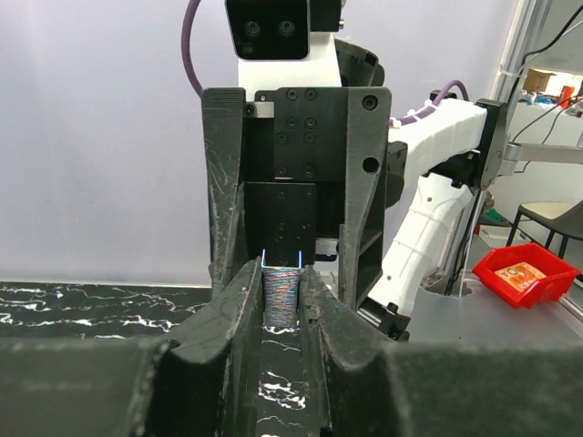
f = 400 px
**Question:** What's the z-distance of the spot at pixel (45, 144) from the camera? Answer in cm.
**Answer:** 68.9cm.

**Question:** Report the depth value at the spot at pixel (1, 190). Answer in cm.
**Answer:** 71.6cm.

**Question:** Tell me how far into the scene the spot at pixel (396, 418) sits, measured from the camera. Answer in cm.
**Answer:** 3.0cm.

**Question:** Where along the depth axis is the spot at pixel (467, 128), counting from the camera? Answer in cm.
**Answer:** 46.5cm.

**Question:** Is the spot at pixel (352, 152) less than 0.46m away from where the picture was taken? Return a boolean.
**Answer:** True

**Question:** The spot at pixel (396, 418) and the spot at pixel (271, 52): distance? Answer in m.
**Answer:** 0.213m.

